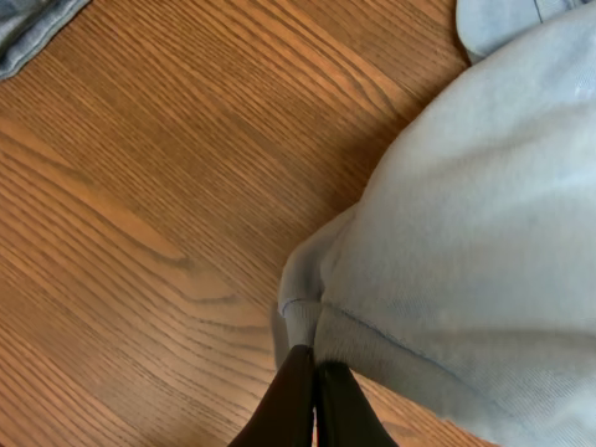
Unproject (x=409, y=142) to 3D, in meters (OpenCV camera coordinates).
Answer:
(0.059, -0.043, 0.211)

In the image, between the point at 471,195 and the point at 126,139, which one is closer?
the point at 471,195

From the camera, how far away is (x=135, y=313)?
268 millimetres

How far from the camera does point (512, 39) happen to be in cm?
21.9

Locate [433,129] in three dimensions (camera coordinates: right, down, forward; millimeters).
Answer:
(73, -50, 212)

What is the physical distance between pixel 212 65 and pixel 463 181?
0.161 m

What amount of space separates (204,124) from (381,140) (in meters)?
0.108

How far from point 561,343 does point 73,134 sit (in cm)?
31.3

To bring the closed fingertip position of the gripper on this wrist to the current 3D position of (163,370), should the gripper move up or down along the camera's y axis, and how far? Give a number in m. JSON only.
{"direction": "down", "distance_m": 0.063}

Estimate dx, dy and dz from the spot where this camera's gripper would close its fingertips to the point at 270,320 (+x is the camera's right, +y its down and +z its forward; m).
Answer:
(-0.021, 0.028, 0.161)

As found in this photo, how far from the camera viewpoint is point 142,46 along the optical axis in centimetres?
24.9

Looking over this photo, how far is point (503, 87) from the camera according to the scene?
21.2 centimetres

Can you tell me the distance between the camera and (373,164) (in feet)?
0.781

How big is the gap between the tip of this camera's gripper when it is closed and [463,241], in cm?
14.3

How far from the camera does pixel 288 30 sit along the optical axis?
23.7 cm

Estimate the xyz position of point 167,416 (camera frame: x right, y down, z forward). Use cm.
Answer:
(-8.7, 12.9, 27.2)

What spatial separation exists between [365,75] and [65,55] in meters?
0.186

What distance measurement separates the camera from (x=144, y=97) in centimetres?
25.2

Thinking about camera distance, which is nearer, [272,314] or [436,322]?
[436,322]

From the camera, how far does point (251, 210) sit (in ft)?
0.822

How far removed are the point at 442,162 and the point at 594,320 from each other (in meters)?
0.122

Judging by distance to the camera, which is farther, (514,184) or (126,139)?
(126,139)

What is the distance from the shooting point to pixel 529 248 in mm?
211

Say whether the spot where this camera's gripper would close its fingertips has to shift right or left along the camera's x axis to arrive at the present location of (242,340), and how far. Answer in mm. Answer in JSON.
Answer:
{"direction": "left", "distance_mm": 39}

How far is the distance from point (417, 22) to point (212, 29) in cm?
12.0
